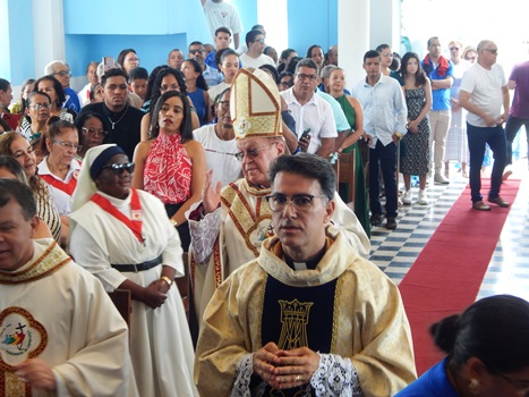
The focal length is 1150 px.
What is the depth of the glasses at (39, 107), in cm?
800.0
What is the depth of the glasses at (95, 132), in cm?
710.0
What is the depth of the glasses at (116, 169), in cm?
485.0
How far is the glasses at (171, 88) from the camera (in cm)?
850.0
